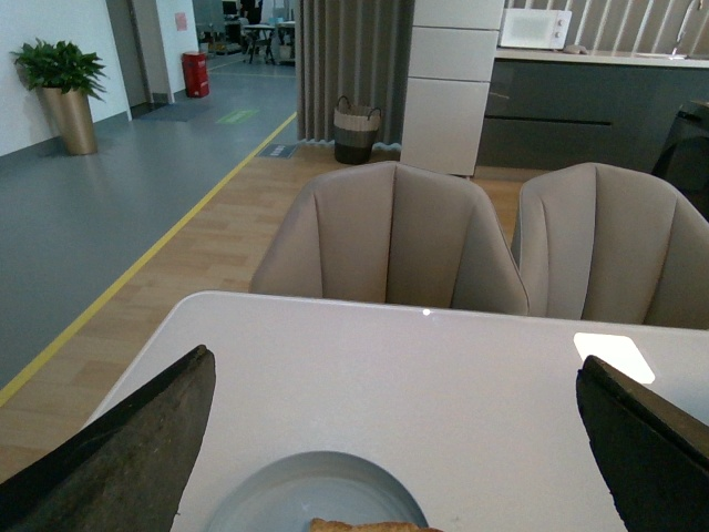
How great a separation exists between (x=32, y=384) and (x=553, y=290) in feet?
5.539

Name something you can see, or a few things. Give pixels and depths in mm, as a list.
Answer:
- plate [291, 488]: 440 mm

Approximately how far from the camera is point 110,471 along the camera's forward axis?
0.064 meters

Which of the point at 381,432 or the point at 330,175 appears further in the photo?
the point at 330,175

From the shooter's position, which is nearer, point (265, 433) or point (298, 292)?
point (265, 433)

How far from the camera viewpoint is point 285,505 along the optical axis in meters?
0.424

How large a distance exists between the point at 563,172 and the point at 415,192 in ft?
0.947

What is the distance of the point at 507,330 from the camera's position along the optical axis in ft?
2.283

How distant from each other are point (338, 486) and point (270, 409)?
0.455 ft

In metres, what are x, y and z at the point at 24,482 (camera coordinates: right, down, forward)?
(-0.045, 0.029, 0.061)

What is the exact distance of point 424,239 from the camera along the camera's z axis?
2.627 feet

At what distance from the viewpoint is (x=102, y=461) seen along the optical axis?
64mm

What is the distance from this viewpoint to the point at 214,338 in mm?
658

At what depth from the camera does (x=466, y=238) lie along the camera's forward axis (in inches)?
31.10

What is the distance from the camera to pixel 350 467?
0.454 metres

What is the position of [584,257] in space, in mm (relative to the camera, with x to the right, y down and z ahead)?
(432, -28, 824)

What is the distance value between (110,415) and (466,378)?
57.1 cm

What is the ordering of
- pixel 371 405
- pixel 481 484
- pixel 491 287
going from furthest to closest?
pixel 491 287 > pixel 371 405 > pixel 481 484
